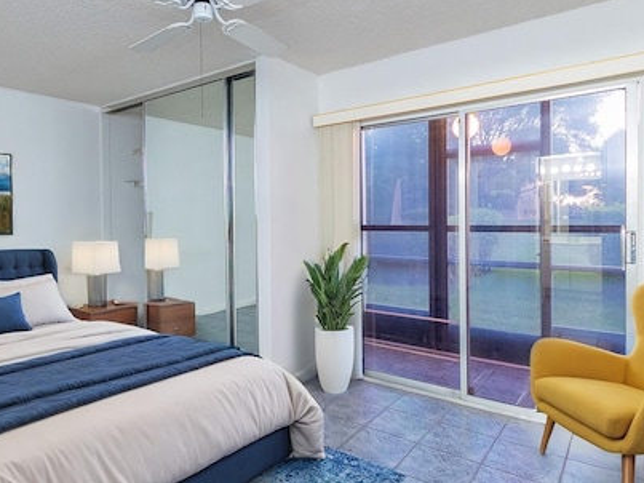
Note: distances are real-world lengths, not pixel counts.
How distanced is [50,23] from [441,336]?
378 centimetres

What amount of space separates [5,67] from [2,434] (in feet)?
9.90

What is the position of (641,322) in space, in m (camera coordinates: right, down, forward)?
(1.72, 0.43, 2.98)

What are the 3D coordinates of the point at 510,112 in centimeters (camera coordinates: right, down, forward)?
(131, -91, 366)

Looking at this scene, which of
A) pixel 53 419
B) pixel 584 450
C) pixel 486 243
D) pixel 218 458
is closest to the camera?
pixel 53 419

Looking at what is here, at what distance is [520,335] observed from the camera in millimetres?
3876

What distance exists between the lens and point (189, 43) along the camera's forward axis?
3307 millimetres

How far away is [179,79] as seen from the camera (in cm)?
416

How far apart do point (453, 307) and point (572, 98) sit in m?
1.74

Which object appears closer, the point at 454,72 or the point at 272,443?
the point at 272,443

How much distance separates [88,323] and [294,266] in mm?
1646

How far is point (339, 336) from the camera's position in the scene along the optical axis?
3.92 metres

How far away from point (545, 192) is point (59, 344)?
10.9 ft

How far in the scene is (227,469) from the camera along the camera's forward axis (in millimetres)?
2414

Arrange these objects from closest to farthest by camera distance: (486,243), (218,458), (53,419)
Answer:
(53,419), (218,458), (486,243)

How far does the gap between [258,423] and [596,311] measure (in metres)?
2.35

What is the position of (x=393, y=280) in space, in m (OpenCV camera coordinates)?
(0.60, 0.33, 4.40)

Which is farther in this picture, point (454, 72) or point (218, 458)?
point (454, 72)

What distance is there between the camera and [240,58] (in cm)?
369

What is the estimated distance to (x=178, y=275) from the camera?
15.0 feet

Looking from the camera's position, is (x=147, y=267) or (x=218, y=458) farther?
(x=147, y=267)

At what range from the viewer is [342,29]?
3256 mm

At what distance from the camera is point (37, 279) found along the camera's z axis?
3.88 m
